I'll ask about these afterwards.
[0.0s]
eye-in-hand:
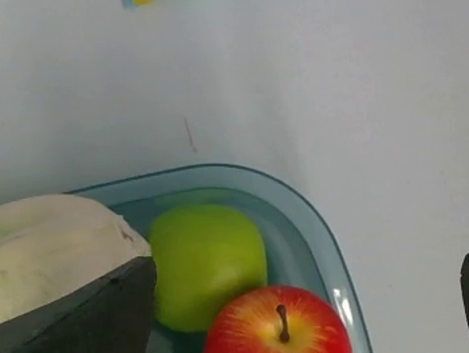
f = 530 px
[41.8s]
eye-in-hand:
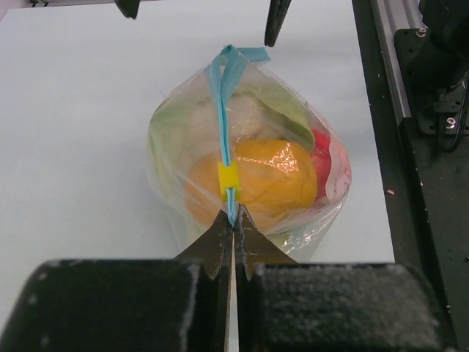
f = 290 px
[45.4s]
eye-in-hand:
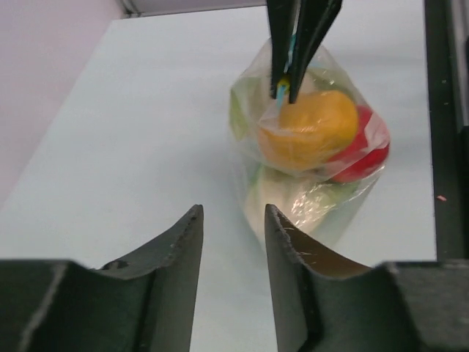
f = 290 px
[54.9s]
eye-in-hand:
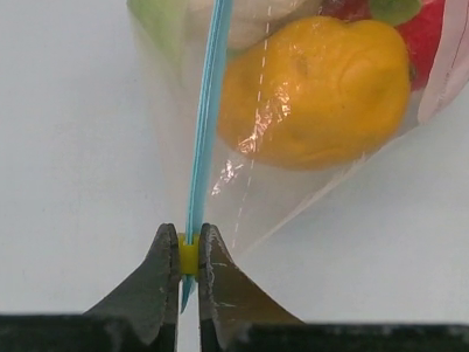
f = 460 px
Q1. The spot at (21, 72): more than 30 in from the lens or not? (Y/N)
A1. N

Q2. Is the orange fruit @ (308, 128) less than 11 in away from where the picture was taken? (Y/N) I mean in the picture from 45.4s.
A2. Y

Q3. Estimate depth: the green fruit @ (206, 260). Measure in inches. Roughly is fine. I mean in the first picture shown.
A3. Depth: 11 in.

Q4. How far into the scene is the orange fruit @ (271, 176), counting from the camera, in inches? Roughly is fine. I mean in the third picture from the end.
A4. It's 7 in away.

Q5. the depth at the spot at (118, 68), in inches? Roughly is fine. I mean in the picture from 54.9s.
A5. Estimated at 16 in.

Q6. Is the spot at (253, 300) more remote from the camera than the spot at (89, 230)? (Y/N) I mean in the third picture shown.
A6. N

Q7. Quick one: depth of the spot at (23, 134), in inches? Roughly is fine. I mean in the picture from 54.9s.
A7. Around 17 in.

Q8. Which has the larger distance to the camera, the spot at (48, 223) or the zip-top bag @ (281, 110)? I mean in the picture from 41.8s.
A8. the spot at (48, 223)

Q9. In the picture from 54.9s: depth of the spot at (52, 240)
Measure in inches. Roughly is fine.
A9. 16 in.

